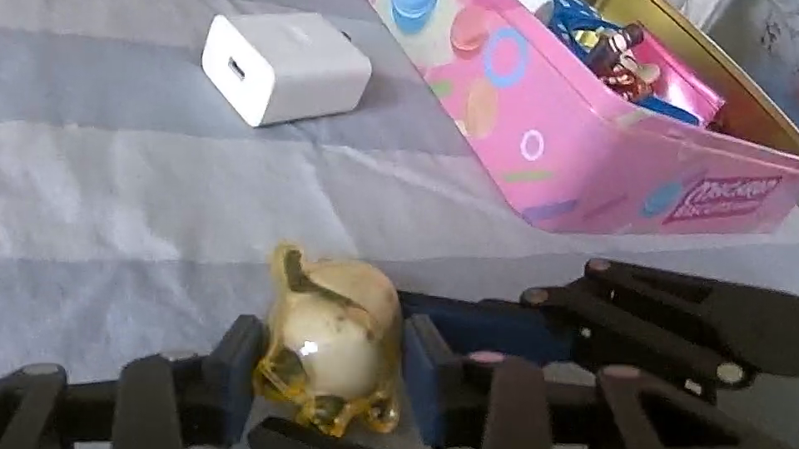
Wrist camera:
With one ping from a sonar on the camera, would it pick up the echo off the white charger at (287, 71) before the one off the small yellow-and-cream figurine at (337, 350)?
Answer: No.
In normalised coordinates running from -1 at the right edge to +1 at the left edge, is the open pink tin at (553, 117)'s horizontal coordinate positive or negative?
Answer: Negative.
To fix the centring error on the open pink tin at (553, 117), should the camera be rotated right or left?
Answer: Right.
If the arm drove the camera straight at either of the white charger at (287, 71) or the small yellow-and-cream figurine at (337, 350) at the same speed, which would leave less time to stop before impact?
Answer: The small yellow-and-cream figurine.
